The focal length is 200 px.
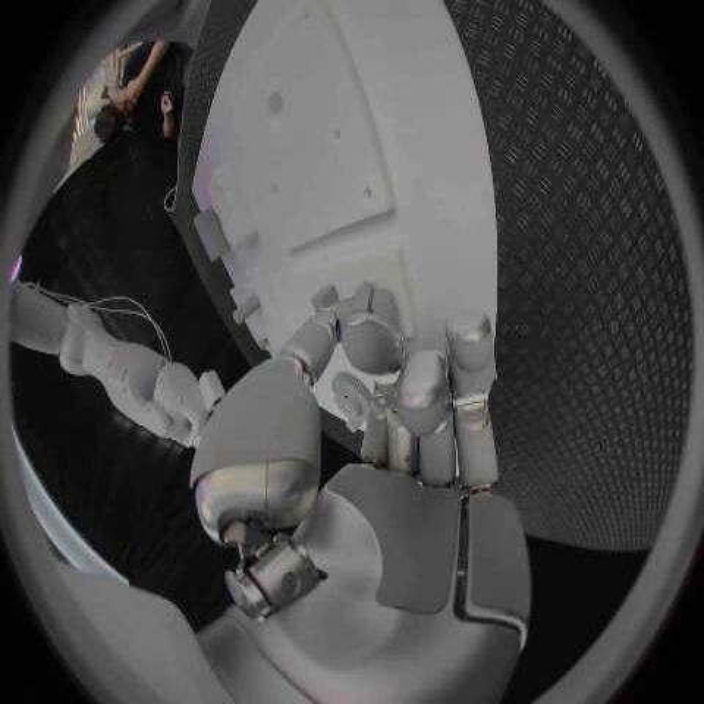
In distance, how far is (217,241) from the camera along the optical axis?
0.220m

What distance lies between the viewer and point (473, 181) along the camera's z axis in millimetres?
68

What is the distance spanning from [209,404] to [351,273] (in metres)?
0.310

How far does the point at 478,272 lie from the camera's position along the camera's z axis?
3.49 inches

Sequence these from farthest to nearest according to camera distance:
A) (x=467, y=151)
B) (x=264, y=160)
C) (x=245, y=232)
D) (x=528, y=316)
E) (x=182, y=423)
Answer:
1. (x=182, y=423)
2. (x=245, y=232)
3. (x=264, y=160)
4. (x=528, y=316)
5. (x=467, y=151)

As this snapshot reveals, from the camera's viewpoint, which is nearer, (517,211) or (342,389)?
(517,211)

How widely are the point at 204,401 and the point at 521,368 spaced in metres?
0.417

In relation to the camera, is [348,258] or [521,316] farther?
[348,258]

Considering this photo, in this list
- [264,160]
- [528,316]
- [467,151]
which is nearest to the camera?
[467,151]

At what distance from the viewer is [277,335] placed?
0.264 m

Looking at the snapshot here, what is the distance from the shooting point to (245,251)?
22.1cm

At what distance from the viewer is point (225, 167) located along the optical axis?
134 mm

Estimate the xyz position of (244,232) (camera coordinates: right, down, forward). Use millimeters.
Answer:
(-114, -99, 171)

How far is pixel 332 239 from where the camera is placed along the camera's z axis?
0.135 meters

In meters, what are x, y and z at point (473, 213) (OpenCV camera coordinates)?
(0.057, -0.054, 0.076)

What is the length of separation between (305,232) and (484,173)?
0.388 feet

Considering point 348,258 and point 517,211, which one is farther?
point 348,258

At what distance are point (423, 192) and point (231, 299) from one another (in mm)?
440

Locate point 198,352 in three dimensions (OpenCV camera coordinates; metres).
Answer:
(-0.611, 0.001, 0.633)

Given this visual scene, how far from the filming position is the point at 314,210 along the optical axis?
118mm

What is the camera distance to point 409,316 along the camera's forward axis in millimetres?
123

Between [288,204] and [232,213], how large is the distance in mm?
86

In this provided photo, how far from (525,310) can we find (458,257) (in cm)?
4.6
